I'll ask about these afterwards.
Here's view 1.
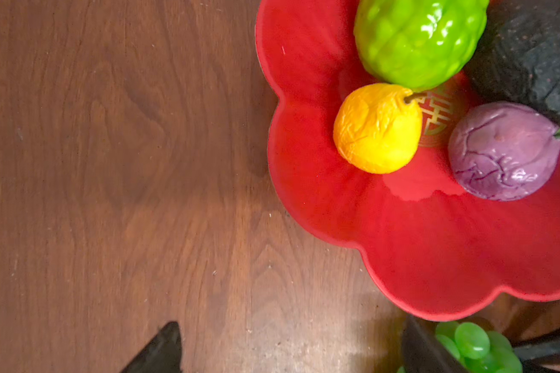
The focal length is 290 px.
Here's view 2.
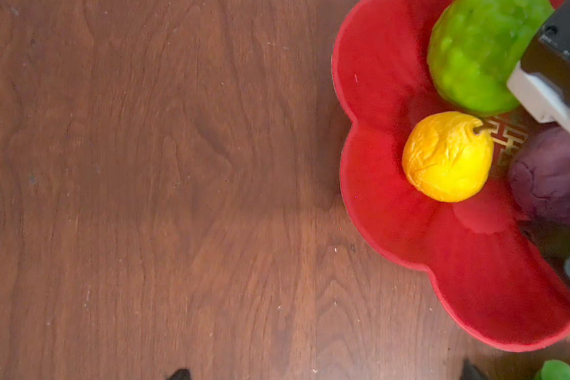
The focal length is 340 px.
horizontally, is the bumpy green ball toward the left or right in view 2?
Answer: Right
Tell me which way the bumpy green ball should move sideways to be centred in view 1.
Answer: Left
